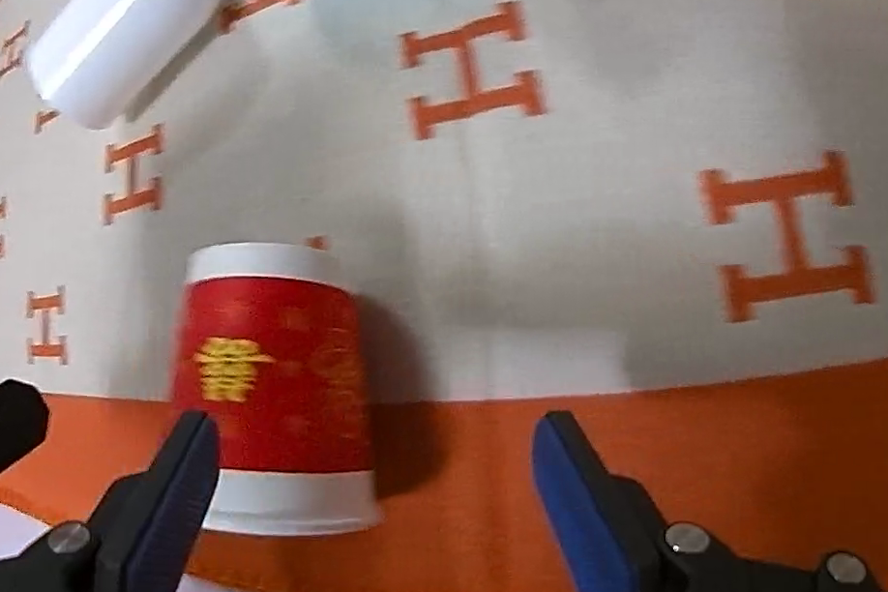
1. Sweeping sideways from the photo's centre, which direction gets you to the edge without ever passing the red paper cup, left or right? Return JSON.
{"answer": "right"}
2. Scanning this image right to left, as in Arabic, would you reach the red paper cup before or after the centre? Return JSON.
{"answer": "after"}
